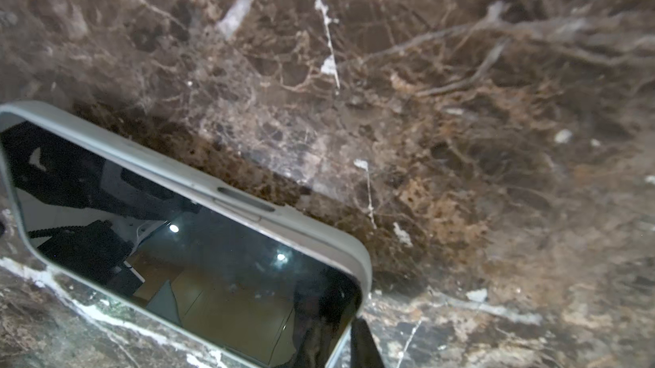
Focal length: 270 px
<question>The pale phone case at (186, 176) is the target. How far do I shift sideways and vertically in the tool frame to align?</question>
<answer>51 mm to the left, then 47 mm up</answer>
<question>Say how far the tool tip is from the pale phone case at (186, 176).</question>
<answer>~73 mm</answer>
